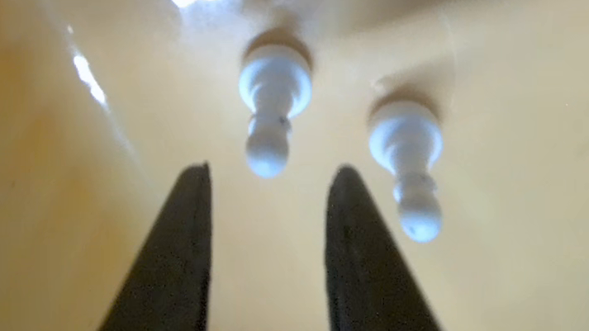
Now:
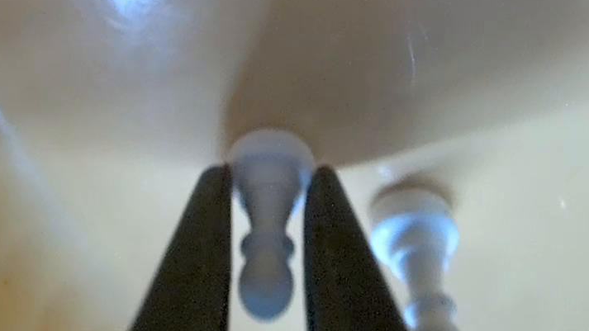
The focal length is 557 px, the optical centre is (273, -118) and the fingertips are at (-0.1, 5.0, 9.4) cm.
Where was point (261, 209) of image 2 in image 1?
[270, 98]
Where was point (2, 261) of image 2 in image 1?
[68, 157]
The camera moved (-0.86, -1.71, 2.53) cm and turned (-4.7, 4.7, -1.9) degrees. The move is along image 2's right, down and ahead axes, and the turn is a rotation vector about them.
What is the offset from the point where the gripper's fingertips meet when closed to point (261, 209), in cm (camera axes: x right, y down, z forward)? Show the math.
In image 1: (270, 98)
Lens distortion: small
With the camera's turn undone = (270, 98) rotated by (4.7, -4.7, 1.9) degrees = (219, 47)
Shift in y = 47 − 209 = -162 px
Pixels from centre = 47 − (-118) = 165 px
Depth = (focal length × move down − pixels from centre × move ahead) / shift = (557 × (-1.71) − 165 × 2.53) / (-162) = (-952.47 − 417.45) / (-162) = -1369.92 / (-162) = 8.5 cm
Right of the camera ≈ -0.2 cm
Down from the camera ≈ 4.7 cm
From the fingertips = (right, down, depth) − fingertips = (-0.2, 4.7, 8.5) − (-0.1, 5.0, 9.4) = (-0.1, -0.3, -0.9) cm
If I closed now, would that point be between the fingertips? yes
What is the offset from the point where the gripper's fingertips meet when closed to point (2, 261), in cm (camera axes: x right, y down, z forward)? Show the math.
In image 1: (68, 157)
Lens distortion: small
With the camera's turn undone = (68, 157) rotated by (4.7, -4.7, 1.9) degrees = (15, 103)
Shift in y = 103 − 261 = -158 px
Pixels from centre = 103 − (-118) = 221 px
Depth = (focal length × move down − pixels from centre × move ahead) / shift = (557 × (-1.71) − 221 × 2.53) / (-158) = (-952.47 − 559.13) / (-158) = -1511.6 / (-158) = 9.6 cm
Right of the camera ≈ -4.6 cm
Down from the camera ≈ 6.1 cm
From the fingertips = (right, down, depth) − fingertips = (-4.6, 6.1, 9.6) − (-0.1, 5.0, 9.4) = (-4.5, 1.1, 0.2) cm
If I closed now, would that point be between the fingertips? maybe
